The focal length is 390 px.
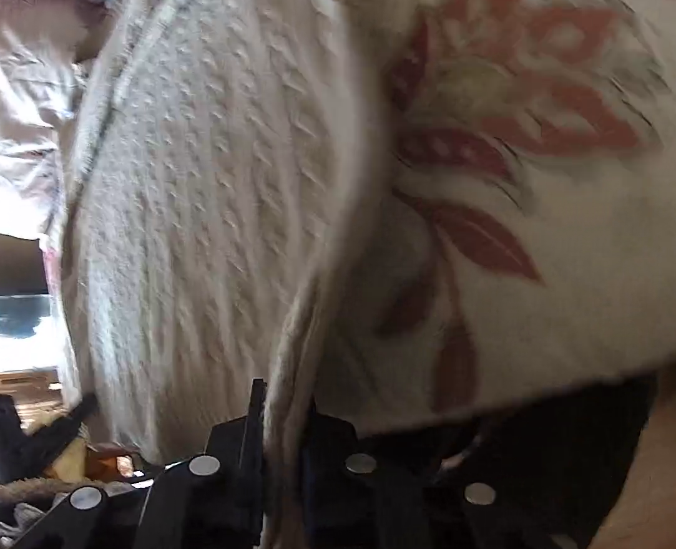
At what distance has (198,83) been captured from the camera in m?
0.17

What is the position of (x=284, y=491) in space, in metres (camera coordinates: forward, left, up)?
(0.081, 0.011, -0.052)

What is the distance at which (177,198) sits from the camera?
0.589 feet

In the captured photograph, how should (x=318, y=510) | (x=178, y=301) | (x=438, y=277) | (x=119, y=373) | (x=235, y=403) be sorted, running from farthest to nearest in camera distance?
1. (x=119, y=373)
2. (x=178, y=301)
3. (x=235, y=403)
4. (x=438, y=277)
5. (x=318, y=510)

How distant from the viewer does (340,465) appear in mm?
72

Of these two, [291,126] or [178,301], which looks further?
[178,301]

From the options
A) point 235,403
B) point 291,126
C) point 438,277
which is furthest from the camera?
point 235,403

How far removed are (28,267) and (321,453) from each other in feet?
3.87

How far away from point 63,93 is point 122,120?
23.1cm

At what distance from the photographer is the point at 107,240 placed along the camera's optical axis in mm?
272

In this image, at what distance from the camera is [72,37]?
312 mm

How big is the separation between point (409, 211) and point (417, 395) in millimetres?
47

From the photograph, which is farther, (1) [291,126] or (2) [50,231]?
(2) [50,231]

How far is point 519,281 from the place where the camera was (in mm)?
78

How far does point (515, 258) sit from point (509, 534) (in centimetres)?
5.6

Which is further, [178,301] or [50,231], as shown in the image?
[50,231]

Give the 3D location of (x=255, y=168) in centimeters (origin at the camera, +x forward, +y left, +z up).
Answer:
(13.5, 2.9, 3.9)

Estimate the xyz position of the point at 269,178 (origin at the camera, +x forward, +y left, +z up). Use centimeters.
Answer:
(12.9, 2.3, 3.4)

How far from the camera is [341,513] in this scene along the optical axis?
0.06 meters

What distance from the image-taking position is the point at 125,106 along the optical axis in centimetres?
25.9

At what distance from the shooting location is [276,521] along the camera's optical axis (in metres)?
0.08

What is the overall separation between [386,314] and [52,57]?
0.49 metres

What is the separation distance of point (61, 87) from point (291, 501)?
1.729 ft
